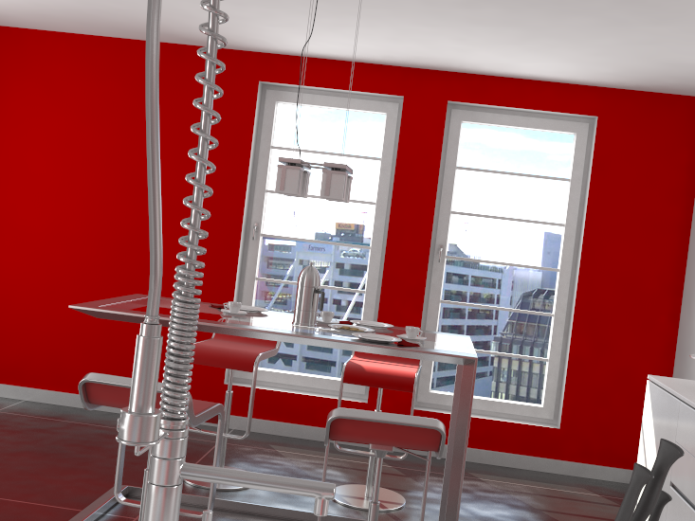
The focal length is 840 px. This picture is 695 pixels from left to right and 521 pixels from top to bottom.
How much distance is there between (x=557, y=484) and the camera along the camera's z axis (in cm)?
534

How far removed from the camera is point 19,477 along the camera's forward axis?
4.34 metres

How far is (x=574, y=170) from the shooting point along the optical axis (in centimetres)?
567

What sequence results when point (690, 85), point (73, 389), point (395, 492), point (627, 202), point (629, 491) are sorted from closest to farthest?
1. point (629, 491)
2. point (395, 492)
3. point (690, 85)
4. point (627, 202)
5. point (73, 389)

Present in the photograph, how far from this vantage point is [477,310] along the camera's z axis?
5.78m

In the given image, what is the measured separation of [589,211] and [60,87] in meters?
3.75

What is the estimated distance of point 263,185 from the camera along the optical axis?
590 centimetres

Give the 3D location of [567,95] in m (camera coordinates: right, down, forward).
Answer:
(1.47, -1.10, 5.56)

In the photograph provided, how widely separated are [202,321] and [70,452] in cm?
189

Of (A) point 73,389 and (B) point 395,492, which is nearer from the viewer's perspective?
(B) point 395,492

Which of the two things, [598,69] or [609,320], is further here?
[609,320]

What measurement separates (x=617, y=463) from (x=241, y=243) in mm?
2940

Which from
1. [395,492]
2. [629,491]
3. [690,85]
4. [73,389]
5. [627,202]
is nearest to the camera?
[629,491]

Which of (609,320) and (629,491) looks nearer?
(629,491)

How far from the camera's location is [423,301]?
569 centimetres

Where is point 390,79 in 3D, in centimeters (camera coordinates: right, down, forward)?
(29, -123, 568)

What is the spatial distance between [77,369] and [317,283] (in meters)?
2.88

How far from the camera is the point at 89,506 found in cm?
400

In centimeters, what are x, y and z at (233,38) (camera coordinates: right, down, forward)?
(-74, -144, 544)

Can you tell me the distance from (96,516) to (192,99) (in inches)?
118

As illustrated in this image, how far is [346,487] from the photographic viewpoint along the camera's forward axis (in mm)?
4749

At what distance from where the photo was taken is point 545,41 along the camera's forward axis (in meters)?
4.54

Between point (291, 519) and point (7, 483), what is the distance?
1426 millimetres
